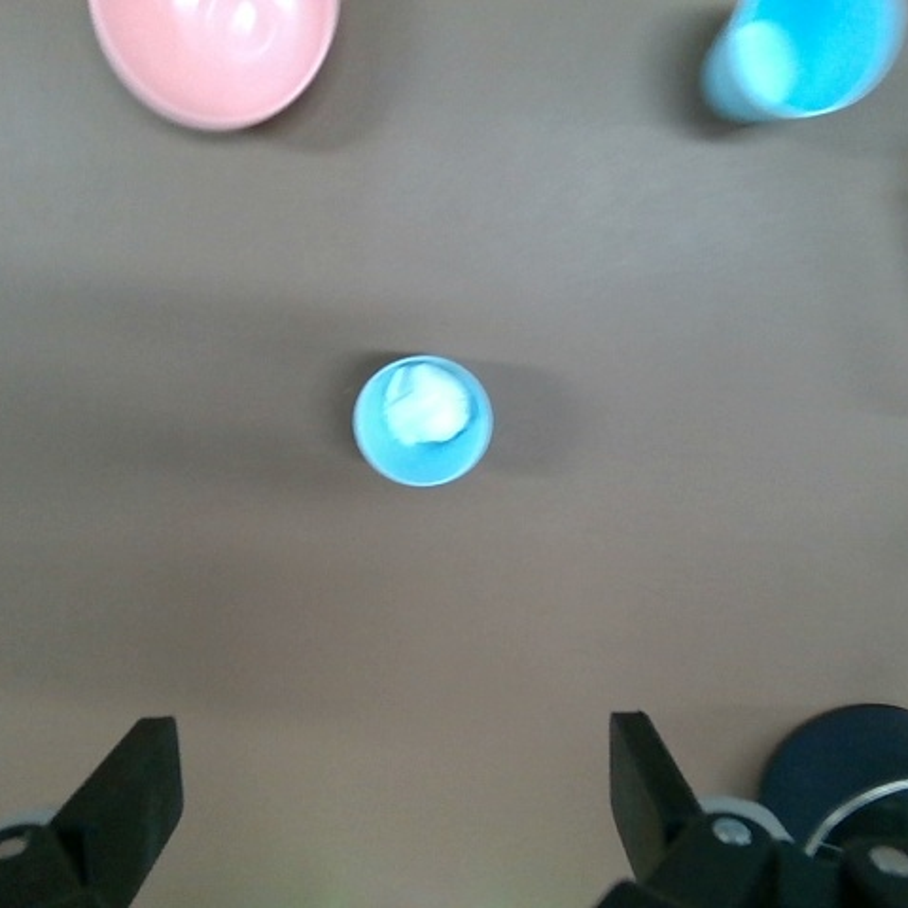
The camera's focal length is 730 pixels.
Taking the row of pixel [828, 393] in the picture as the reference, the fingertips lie below it.
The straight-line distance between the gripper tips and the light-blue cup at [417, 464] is 324 mm.
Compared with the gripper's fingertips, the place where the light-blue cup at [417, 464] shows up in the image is higher.
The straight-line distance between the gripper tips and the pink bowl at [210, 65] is 425 mm.
